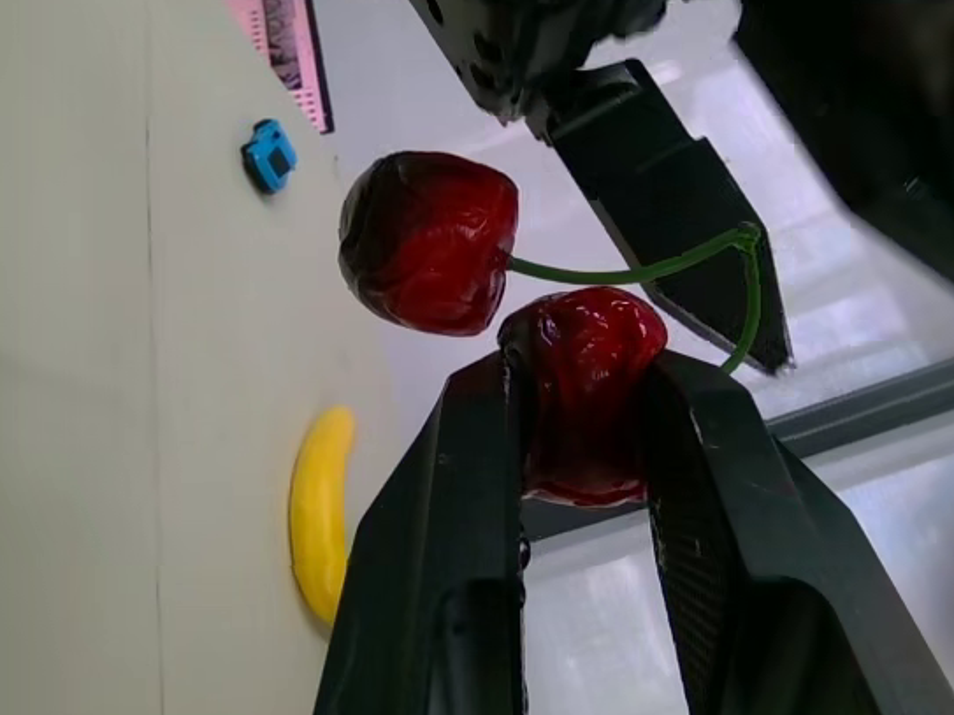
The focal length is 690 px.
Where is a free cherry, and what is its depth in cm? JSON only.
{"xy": [427, 238], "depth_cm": 10.5}
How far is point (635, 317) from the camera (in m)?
0.094
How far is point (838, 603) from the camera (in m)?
0.057
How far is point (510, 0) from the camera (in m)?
0.105
